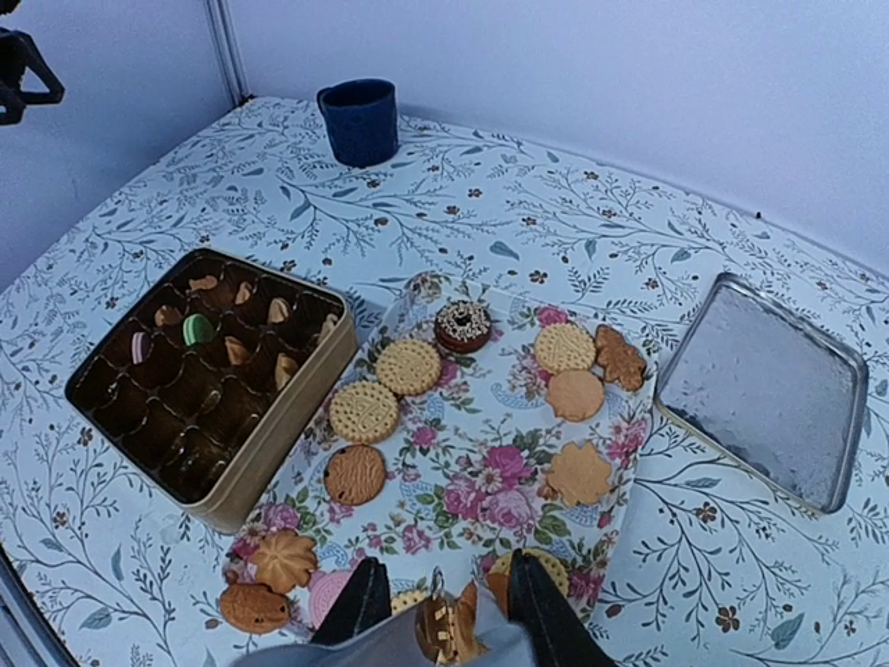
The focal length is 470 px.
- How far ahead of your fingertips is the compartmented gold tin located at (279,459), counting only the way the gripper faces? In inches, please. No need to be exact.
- 7 inches.
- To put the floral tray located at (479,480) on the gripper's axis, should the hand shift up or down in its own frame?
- Down.
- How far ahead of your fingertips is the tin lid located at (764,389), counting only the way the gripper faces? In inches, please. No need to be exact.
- 8 inches.
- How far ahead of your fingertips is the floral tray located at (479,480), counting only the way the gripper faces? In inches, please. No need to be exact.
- 6 inches.
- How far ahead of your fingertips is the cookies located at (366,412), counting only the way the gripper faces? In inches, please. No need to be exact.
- 8 inches.
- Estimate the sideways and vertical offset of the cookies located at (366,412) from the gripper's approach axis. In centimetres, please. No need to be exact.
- 5 centimetres left / 10 centimetres down.
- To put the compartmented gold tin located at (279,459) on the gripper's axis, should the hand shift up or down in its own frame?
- Down.
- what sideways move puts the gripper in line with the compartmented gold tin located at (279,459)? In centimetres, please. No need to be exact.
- 11 centimetres left.
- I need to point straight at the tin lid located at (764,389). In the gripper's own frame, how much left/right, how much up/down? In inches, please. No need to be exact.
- 10 inches right / 4 inches down.
